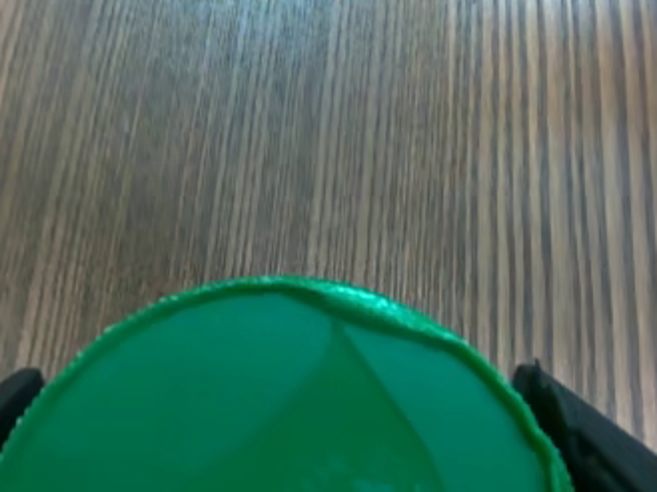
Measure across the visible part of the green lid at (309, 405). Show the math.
Real size ≈ 5.3 cm
Edge pixels: (32, 405), (524, 405)
Size in the image = 524 - 32 = 492 px
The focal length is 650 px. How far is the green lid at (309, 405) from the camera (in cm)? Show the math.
Depth = focal length · real size / size in the image = 650 · 5.3 / 492 = 7.0 cm
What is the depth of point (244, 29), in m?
0.177
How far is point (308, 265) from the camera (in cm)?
16.4
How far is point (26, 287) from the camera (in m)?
0.150
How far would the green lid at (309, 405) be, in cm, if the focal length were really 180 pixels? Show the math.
Depth = focal length · real size / size in the image = 180 · 5.3 / 492 = 1.9 cm
